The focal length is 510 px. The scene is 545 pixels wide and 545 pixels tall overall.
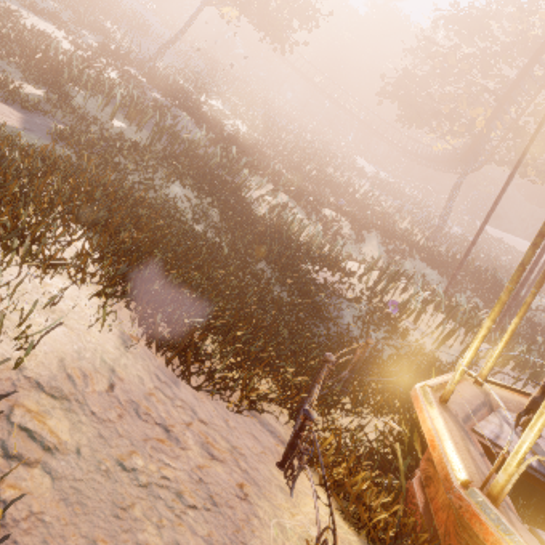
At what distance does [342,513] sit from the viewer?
596 centimetres

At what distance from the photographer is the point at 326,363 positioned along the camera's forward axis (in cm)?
778

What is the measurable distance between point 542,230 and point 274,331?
5.20 m

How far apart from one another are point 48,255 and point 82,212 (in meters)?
1.53

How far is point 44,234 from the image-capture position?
5688 mm

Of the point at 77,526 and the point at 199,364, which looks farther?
the point at 199,364

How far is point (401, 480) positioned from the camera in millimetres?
7092

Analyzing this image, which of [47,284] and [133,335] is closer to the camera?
[47,284]

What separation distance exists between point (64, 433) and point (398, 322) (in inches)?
455

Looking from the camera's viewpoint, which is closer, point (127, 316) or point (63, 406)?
point (63, 406)

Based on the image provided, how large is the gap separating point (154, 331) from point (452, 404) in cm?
393

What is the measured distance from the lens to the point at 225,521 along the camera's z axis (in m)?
4.13

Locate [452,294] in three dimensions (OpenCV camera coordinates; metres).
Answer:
(8.56, 0.79, 26.83)

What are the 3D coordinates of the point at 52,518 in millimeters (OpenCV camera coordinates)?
(-1290, 1393, 3066)

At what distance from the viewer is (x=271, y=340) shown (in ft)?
30.8

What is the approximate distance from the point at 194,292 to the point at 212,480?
124 inches

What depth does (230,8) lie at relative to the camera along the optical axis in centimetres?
3363

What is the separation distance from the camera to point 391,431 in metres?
9.56

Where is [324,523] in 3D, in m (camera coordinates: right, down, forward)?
(0.44, 2.32, 5.42)

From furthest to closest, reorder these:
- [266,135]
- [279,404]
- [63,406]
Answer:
[266,135] > [279,404] > [63,406]

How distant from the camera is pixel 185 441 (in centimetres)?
478

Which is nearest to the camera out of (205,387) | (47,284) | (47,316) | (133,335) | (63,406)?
(63,406)

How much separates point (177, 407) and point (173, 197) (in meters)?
8.09
